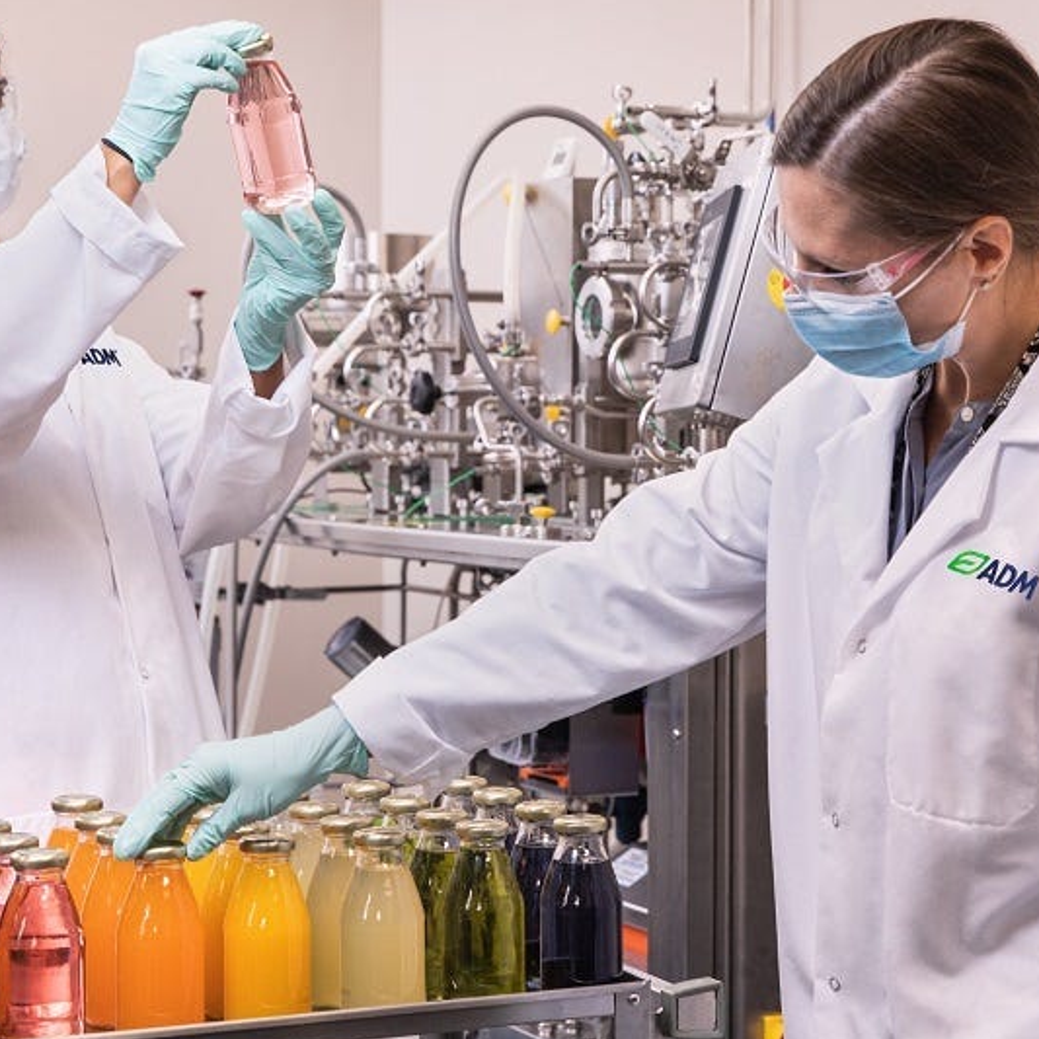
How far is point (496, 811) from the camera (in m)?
1.424
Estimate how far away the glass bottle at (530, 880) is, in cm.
140.1
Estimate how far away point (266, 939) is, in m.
1.290
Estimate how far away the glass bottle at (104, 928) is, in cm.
127.3
